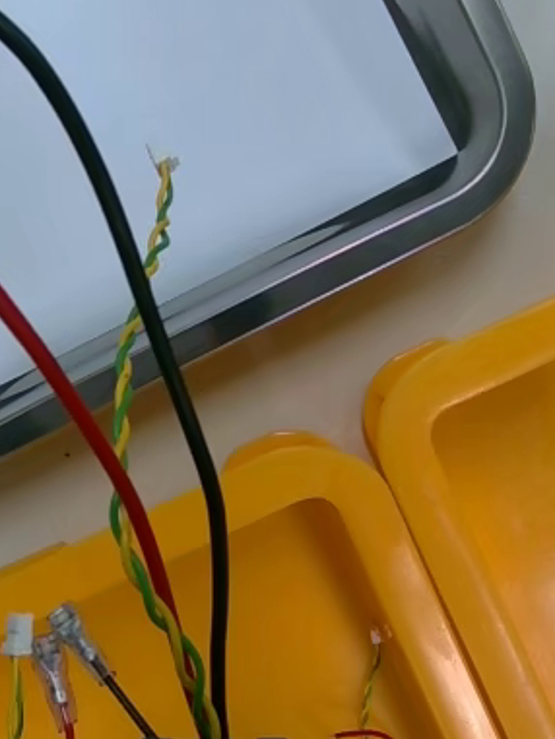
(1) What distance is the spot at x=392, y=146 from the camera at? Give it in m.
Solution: That's 0.270m.
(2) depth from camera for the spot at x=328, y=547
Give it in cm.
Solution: That's 27.9cm.
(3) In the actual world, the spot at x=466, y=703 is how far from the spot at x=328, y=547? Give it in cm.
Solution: My estimate is 7.5cm.
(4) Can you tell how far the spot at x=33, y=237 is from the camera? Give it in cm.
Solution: I'd estimate 26.7cm.
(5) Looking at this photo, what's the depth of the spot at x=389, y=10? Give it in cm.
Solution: It's 26.6cm away.
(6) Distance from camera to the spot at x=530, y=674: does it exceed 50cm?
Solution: No
